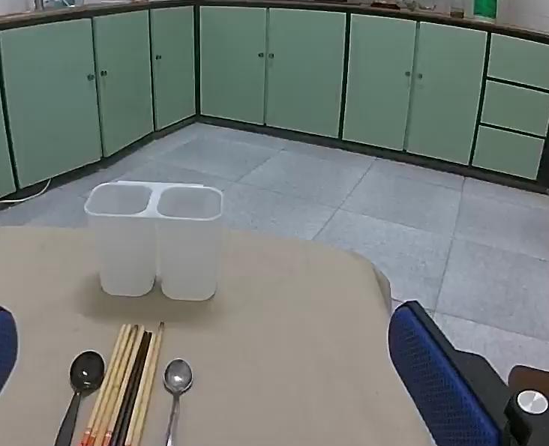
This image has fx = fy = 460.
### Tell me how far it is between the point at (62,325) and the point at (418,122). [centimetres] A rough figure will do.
That's roughly 213 cm.

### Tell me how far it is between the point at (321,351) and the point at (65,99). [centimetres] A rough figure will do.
That's roughly 176 cm.

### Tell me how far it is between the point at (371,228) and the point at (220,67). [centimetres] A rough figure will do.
That's roughly 146 cm.

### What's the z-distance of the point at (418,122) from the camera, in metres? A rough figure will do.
I'd say 2.26 m.

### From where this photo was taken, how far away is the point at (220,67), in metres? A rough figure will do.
Roughly 2.63 m.

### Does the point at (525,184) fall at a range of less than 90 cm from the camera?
No.

